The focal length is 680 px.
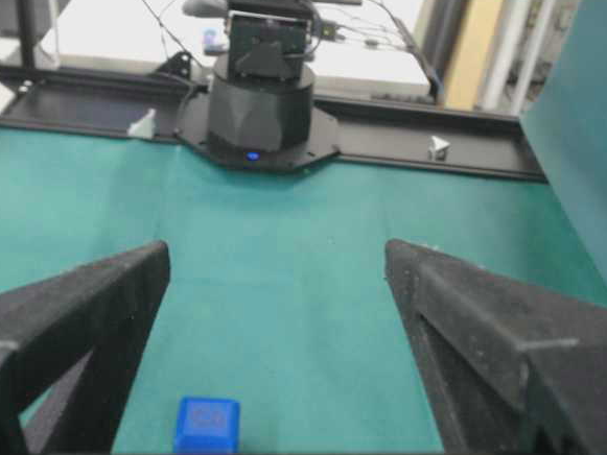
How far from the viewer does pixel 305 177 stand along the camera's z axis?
751 millimetres

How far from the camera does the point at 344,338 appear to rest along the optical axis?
0.56 m

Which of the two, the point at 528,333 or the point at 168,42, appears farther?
the point at 168,42

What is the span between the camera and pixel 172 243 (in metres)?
0.62

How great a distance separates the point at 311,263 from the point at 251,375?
0.495 ft

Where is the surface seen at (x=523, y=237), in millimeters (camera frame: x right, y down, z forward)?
(231, 10, 719)

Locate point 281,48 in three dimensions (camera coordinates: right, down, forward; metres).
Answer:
(-0.023, -0.191, 0.725)

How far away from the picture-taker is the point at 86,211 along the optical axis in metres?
0.64

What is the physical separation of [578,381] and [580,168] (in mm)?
707

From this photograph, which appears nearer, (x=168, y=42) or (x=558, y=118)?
(x=558, y=118)

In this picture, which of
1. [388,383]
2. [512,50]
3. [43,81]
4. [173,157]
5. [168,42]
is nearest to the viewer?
[388,383]

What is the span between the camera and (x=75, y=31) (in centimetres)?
101.7

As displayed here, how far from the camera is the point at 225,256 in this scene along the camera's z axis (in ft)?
2.04

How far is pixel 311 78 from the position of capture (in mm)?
752

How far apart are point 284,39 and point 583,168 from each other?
1.128 ft

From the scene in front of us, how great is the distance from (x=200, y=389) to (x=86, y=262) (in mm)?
170

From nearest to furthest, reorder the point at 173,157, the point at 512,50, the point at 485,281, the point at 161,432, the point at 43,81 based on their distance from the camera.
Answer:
the point at 485,281, the point at 161,432, the point at 173,157, the point at 43,81, the point at 512,50

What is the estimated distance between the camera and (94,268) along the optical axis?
125 mm

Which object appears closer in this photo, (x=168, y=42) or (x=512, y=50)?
(x=168, y=42)

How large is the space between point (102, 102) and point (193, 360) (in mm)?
436

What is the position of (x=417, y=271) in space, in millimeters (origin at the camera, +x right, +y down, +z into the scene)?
(22, 9, 134)

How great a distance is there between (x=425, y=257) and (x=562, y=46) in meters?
0.78

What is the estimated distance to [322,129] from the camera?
2.620 ft
